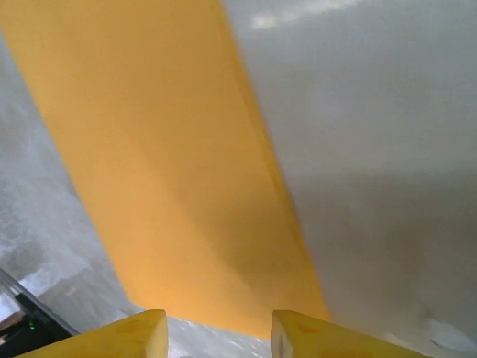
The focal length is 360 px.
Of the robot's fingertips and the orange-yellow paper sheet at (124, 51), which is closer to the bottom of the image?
the robot's fingertips
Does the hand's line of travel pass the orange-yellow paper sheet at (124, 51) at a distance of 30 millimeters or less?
no
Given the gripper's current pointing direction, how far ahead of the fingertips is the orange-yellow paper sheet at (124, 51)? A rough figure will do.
3 centimeters
